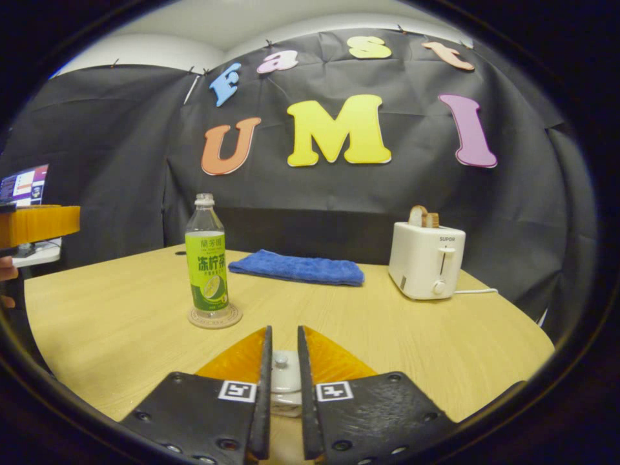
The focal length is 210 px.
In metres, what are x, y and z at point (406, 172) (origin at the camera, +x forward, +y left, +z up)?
(0.552, -0.297, 0.205)

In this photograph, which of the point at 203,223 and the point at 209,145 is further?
the point at 209,145

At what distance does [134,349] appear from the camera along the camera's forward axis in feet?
0.46

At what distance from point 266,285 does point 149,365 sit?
1.074ft

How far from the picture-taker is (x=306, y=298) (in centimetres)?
39.1

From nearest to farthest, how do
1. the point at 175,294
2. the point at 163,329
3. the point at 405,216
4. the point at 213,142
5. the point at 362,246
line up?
the point at 163,329 < the point at 175,294 < the point at 405,216 < the point at 362,246 < the point at 213,142

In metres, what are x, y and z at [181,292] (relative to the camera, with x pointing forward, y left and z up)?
(0.339, 0.256, -0.139)

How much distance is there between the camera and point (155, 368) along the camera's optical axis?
124mm

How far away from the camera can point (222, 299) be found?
10.64 inches

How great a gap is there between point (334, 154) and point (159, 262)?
0.69 m

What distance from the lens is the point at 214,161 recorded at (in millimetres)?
783

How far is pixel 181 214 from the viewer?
2.802ft

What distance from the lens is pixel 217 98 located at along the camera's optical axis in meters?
0.79

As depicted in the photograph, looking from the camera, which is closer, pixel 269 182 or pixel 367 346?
pixel 367 346

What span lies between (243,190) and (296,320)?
0.61 metres

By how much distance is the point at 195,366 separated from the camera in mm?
152

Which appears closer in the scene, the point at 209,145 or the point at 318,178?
the point at 318,178

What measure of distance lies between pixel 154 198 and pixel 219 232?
2.896 feet

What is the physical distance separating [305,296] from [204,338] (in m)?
0.23

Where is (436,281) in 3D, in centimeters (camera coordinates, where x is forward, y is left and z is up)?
(34.7, -25.8, -10.8)

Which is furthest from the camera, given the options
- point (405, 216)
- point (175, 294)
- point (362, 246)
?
point (362, 246)

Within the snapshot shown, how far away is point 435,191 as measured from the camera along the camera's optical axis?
525 mm

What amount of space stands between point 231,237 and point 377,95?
836 mm
